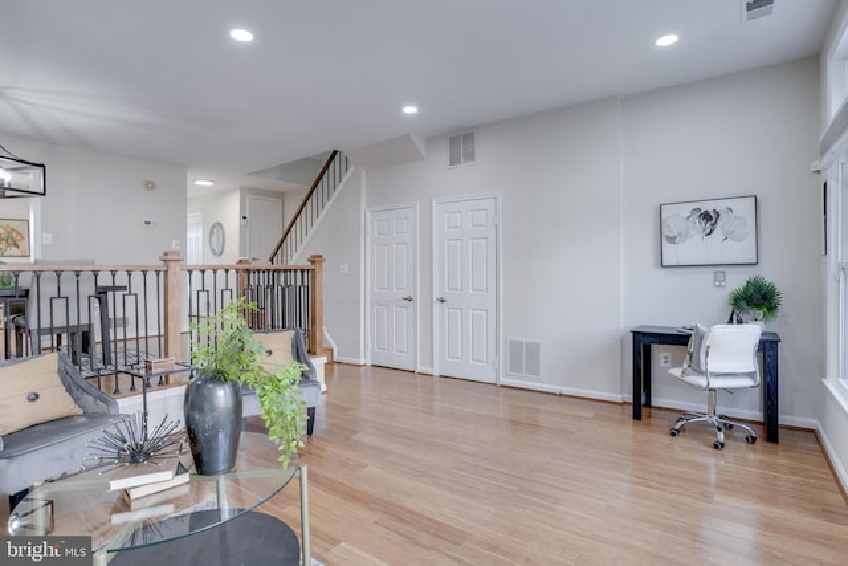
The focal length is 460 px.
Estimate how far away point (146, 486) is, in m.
1.729
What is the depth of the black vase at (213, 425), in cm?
178.6
